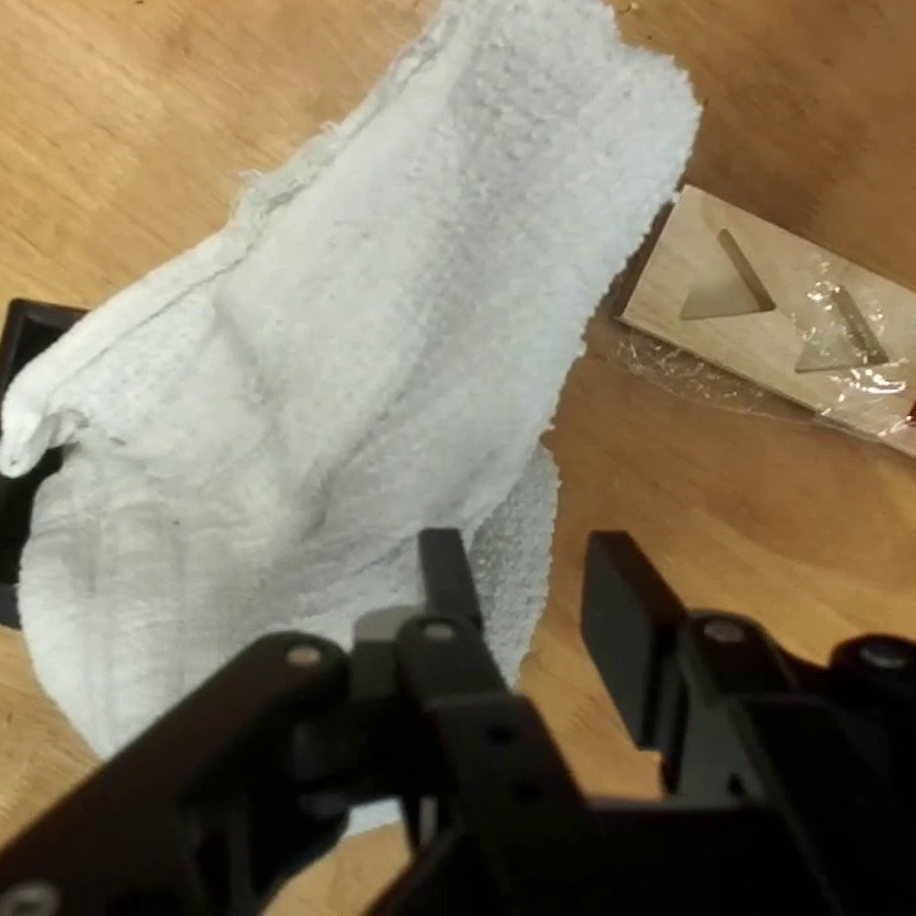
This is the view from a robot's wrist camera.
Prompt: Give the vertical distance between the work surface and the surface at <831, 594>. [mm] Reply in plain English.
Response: Its height is 0 millimetres.

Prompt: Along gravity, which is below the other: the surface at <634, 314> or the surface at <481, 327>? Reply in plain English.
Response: The surface at <634, 314> is lower.

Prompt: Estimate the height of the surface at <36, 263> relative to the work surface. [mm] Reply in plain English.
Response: Its height is 0 millimetres.

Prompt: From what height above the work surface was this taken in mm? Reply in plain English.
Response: The camera is at 357 millimetres.

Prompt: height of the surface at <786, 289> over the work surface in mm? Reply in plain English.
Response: It's 17 millimetres up.

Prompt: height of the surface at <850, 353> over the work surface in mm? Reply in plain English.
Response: Its height is 16 millimetres.

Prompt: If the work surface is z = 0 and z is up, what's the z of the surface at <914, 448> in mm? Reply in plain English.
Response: Its height is 16 millimetres.

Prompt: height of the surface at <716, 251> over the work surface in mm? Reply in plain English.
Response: It's 15 millimetres up.

